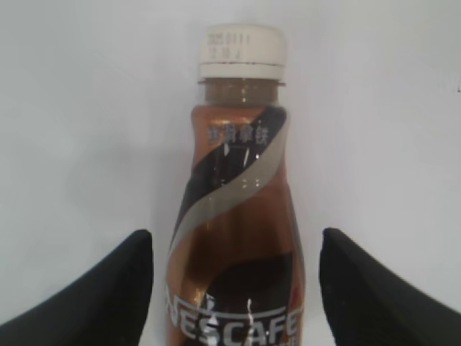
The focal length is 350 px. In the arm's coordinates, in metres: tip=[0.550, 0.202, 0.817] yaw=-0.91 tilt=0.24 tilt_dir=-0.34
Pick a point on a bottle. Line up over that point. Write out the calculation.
Bottle: at (234, 290)
Going straight down, the gripper lands at: (236, 252)
Error right in the picture ≈ -0.001 m
Error up in the picture ≈ -0.012 m
Picture right, in the arm's axes = (cos(yaw), sin(yaw)) = (cos(-0.91), sin(-0.91)) = (0.614, -0.790)
Picture up, in the arm's axes = (-sin(yaw), cos(yaw)) = (0.790, 0.614)
Move = error right × picture right + error up × picture up = -0.001 × (0.614, -0.790) + (-0.012) × (0.790, 0.614) = (-0.010, -0.007) m
Goal = tip + move = (0.550, 0.202) + (-0.010, -0.007) = (0.540, 0.195) m
Length of the move = √((-0.010)² + (-0.007)²) = 0.012 m
Already lined up (within 0.02 m)? 0.012 < 0.02, so yes
